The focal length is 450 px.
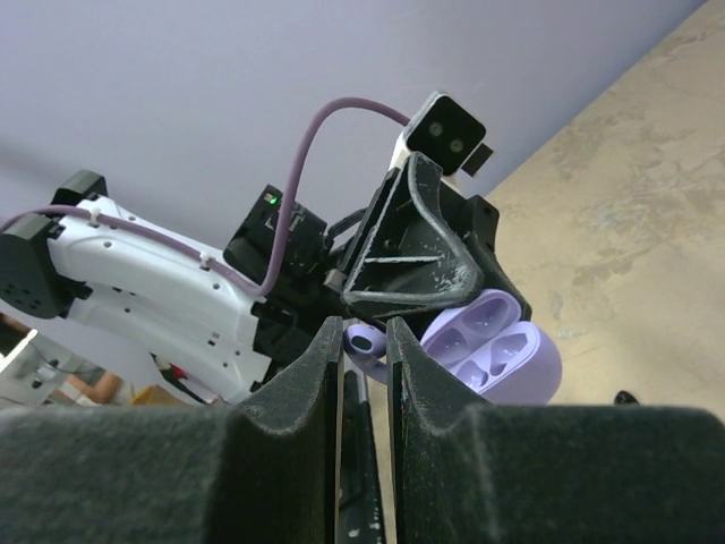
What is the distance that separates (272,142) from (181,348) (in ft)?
1.184

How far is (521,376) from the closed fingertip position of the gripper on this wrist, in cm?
6.2

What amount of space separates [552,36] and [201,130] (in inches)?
20.72

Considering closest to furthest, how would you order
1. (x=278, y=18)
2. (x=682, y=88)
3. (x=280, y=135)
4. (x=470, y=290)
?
(x=470, y=290) → (x=682, y=88) → (x=278, y=18) → (x=280, y=135)

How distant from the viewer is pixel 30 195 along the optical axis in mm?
686

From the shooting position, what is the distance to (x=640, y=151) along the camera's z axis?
49.8cm

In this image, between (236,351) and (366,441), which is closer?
(236,351)

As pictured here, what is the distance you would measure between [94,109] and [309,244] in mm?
527

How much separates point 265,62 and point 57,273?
40.3 centimetres

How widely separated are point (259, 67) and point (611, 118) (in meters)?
0.481

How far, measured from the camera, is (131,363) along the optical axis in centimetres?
84.5

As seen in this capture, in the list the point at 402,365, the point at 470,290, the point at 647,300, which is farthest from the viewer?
the point at 647,300

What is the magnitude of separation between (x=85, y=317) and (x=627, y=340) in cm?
48.5

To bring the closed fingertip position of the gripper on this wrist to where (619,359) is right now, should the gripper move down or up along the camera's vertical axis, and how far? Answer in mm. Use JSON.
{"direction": "down", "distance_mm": 52}

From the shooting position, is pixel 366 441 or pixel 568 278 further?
pixel 366 441

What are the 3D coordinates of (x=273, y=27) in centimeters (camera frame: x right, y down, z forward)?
(-13.1, -33.9, 59.8)

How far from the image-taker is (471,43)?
62.4cm

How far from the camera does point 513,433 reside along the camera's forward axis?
0.034 meters

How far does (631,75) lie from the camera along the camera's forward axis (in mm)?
604

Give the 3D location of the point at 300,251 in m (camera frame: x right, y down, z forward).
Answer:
(-0.048, -0.019, 0.308)

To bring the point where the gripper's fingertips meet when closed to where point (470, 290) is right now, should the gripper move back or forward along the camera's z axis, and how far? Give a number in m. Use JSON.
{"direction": "forward", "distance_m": 0.023}

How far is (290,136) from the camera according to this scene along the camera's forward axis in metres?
0.668

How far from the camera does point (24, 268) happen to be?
1.171ft

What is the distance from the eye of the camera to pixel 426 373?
0.094m

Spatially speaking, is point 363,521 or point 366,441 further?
point 366,441

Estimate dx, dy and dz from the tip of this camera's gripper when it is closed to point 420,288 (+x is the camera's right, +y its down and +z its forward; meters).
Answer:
(0.024, -0.011, 0.054)

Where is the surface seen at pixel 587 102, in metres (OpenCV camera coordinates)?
(0.331, -0.267, 0.670)
